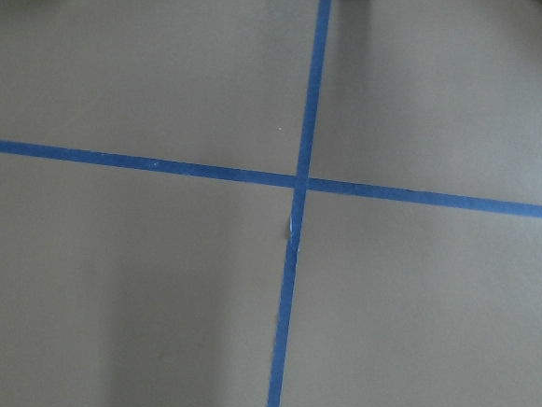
Query: How far does the point at (x=371, y=366) lie from the point of view of this shot?
[A] 0.34 m [B] 0.53 m
Result: A
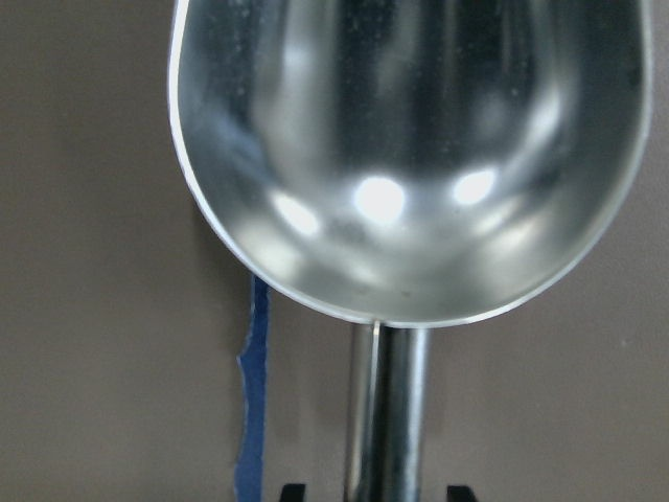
Query: How far does the point at (x=459, y=354) lie from the point of view of this shot?
[A] 0.09 m [B] 0.29 m [C] 0.16 m [D] 0.52 m
Result: C
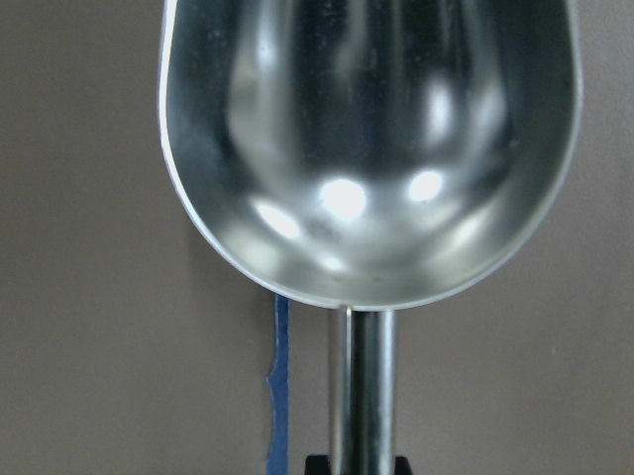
Query: How far does the point at (x=3, y=145) lie from the point of view of this shot?
[A] 0.04 m [B] 0.17 m [C] 0.37 m [D] 0.08 m
Result: B
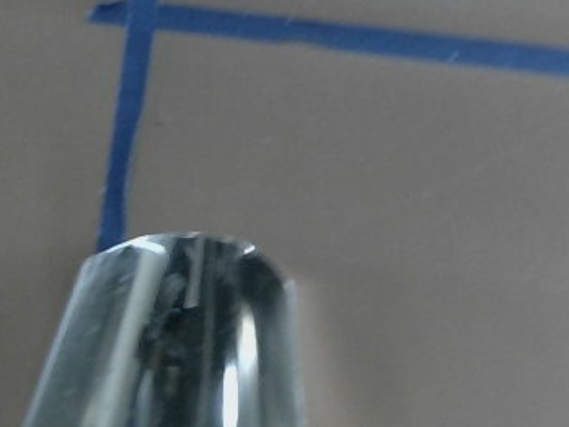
Query: How far does the point at (x=199, y=206) lie from the point of view of this shot?
[A] 0.08 m [B] 0.28 m [C] 0.12 m [D] 0.18 m
Result: B
